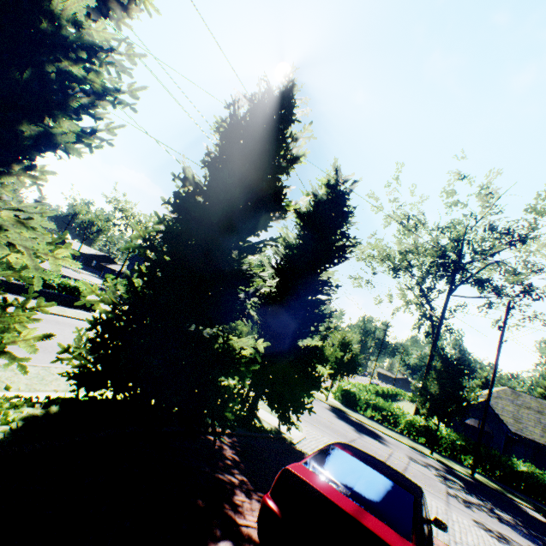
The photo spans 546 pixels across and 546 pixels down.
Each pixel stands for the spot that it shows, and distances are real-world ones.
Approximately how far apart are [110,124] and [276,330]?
28.1 feet

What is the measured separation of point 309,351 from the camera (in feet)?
35.5

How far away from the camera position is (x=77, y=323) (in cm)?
1694

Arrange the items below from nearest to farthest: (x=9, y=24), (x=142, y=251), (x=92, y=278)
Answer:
1. (x=9, y=24)
2. (x=142, y=251)
3. (x=92, y=278)

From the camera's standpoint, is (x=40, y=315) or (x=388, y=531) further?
(x=40, y=315)

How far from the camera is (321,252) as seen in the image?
11876mm

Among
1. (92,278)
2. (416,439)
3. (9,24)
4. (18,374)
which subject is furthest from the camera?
(92,278)

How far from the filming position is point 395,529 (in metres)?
3.15

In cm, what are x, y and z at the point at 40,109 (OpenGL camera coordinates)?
(-269, 190, -317)

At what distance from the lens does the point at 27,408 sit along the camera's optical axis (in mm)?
4404

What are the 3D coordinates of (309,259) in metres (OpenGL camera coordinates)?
(1.56, 0.59, -11.56)

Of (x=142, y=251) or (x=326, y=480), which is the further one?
(x=142, y=251)

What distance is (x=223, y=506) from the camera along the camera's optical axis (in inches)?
169

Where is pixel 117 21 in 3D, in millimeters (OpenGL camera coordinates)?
(-2805, 4549, -4953)

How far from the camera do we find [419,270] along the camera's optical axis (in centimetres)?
3275

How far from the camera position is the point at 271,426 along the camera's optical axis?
12122mm

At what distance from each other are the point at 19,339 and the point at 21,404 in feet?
3.43

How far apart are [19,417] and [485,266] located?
30256 mm

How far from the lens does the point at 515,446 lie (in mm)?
26226

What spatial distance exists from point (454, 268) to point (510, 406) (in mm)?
18695

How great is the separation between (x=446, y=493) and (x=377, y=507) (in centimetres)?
1366

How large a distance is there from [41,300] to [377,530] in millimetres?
6015
